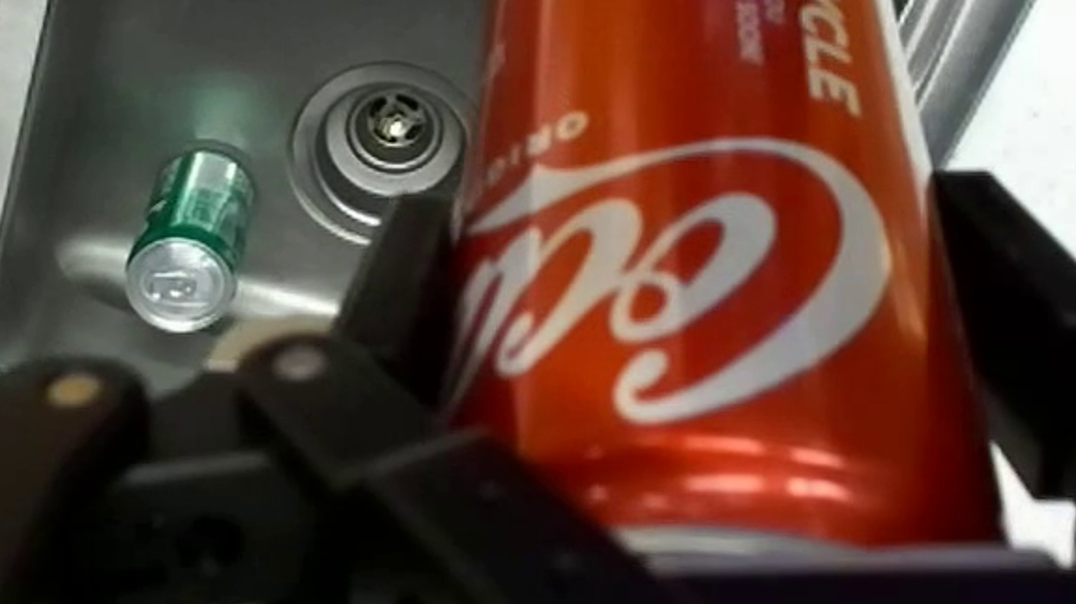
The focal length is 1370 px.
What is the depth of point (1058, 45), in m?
0.602
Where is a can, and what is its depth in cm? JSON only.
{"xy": [670, 195], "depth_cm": 13.7}
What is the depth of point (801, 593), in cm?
9.2
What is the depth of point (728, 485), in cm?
11.6
